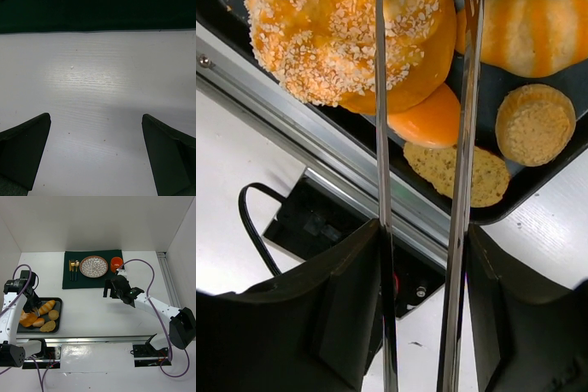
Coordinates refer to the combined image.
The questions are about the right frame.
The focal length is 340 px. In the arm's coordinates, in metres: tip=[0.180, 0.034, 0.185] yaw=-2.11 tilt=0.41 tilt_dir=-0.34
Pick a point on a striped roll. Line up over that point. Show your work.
Striped roll: at (548, 29)
Where the gripper would land: (444, 135)
Gap right in the picture ≈ 0.070 m
Gap up in the picture ≈ 0.077 m
Picture right, in the arm's axes = (cos(yaw), sin(yaw)) = (cos(-2.11), sin(-2.11)) = (-0.513, -0.858)
Picture up, in the arm's axes = (-sin(yaw), cos(yaw)) = (0.858, -0.513)
Move = gap right × picture right + gap up × picture up = 0.070 × (-0.513, -0.858) + 0.077 × (0.858, -0.513) = (0.030, -0.100) m
New position = tip + move = (0.180, 0.034) + (0.030, -0.100) = (0.210, -0.066) m
Distance to move = √(0.030² + (-0.100)²) = 0.104 m
Lined up before moving (within 0.02 m)? 0.104 ≥ 0.02, so no
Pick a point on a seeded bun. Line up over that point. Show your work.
Seeded bun: at (318, 42)
Where the gripper would land: (444, 135)
Gap right in the picture ≈ -0.068 m
Gap up in the picture ≈ 0.071 m
Picture right, in the arm's axes = (cos(yaw), sin(yaw)) = (cos(-2.11), sin(-2.11)) = (-0.513, -0.858)
Picture up, in the arm's axes = (-sin(yaw), cos(yaw)) = (0.858, -0.513)
Move = gap right × picture right + gap up × picture up = -0.068 × (-0.513, -0.858) + 0.071 × (0.858, -0.513) = (0.096, 0.022) m
New position = tip + move = (0.180, 0.034) + (0.096, 0.022) = (0.276, 0.056) m
Distance to move = √(0.096² + 0.022²) = 0.098 m
Lined up before moving (within 0.02 m)? 0.098 ≥ 0.02, so no
